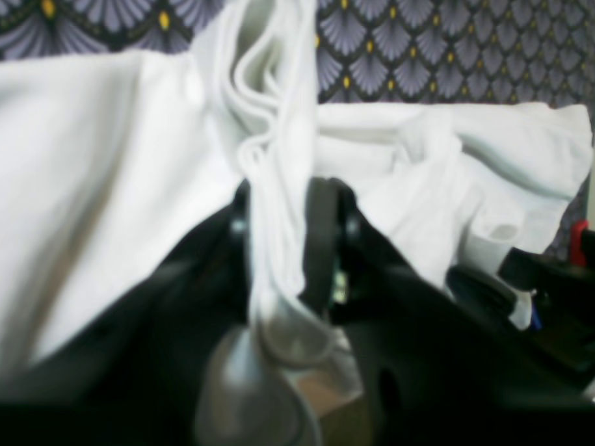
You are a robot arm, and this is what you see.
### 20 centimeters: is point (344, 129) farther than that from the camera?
No

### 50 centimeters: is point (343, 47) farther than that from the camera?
No

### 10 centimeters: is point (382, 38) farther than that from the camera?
Yes

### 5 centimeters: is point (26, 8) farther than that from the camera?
Yes

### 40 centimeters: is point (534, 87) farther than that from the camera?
No

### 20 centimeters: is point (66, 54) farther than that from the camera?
No

